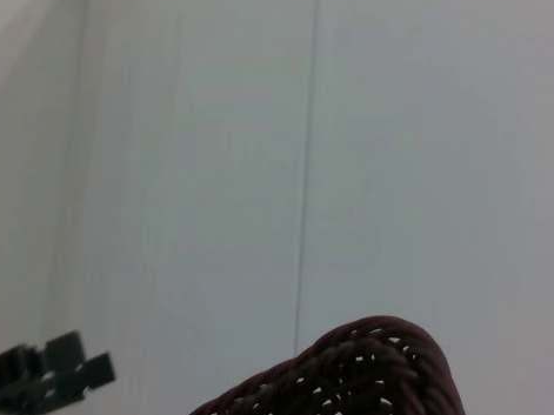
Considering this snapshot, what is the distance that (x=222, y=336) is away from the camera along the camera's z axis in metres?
0.821

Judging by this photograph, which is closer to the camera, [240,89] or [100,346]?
[240,89]

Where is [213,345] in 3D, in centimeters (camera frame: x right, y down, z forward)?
(-7.4, 16.0, 83.5)

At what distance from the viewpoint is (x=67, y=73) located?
137.6 centimetres

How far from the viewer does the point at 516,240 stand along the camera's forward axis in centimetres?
52.2

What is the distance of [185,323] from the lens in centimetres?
89.7

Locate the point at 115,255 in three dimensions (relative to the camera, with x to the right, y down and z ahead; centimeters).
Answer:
(-24.9, 7.4, 110.6)

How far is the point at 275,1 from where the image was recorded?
0.847 metres

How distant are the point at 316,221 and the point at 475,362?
0.233m

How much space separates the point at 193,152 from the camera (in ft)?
3.135

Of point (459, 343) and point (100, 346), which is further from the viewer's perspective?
point (100, 346)

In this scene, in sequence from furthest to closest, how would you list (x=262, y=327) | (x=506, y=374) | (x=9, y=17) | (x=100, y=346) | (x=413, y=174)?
(x=9, y=17) → (x=100, y=346) → (x=262, y=327) → (x=413, y=174) → (x=506, y=374)

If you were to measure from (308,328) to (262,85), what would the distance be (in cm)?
30.4

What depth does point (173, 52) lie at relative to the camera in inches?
41.67

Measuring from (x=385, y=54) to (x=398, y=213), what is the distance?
0.158 meters

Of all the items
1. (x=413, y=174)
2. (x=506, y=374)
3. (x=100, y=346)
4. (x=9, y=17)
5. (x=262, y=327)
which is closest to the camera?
(x=506, y=374)

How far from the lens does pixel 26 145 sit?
1.313 meters

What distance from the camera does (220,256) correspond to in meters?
0.855

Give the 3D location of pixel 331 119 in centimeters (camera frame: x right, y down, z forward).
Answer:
(5.5, -9.0, 72.4)

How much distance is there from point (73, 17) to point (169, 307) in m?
0.727

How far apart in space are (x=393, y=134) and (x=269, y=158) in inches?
7.71

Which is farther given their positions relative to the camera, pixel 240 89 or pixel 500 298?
pixel 240 89

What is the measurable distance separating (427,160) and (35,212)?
2.961ft
